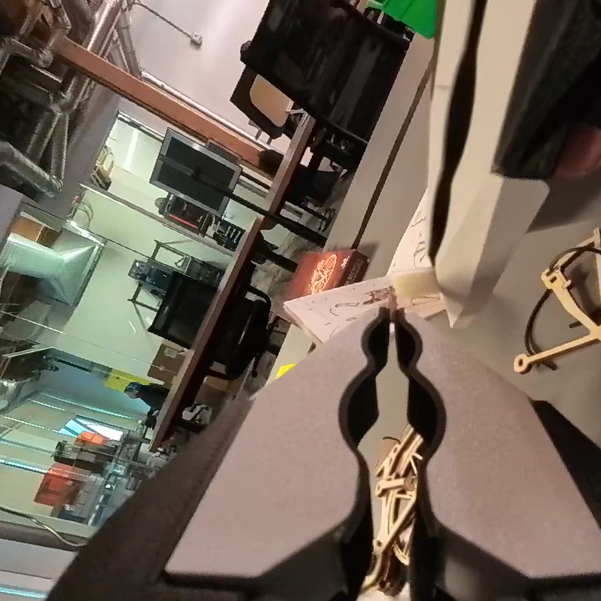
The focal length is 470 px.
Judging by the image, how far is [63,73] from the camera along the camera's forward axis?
17.784 feet

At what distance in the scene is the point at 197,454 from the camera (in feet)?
0.280

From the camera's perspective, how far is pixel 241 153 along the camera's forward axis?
17.259 ft

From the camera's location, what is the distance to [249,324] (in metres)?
3.021

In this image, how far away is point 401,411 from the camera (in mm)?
264

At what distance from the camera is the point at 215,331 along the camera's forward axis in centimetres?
241.9

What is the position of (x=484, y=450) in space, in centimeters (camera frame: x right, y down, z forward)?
(3.3, 2.7, 7.6)

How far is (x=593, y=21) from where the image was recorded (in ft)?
0.252

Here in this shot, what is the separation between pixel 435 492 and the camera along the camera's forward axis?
0.229ft

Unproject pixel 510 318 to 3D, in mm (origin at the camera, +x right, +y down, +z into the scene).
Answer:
(99, 9, 204)

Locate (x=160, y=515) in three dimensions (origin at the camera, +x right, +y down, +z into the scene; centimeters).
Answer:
(-2.1, 3.4, 7.4)

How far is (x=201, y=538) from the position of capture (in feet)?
0.226
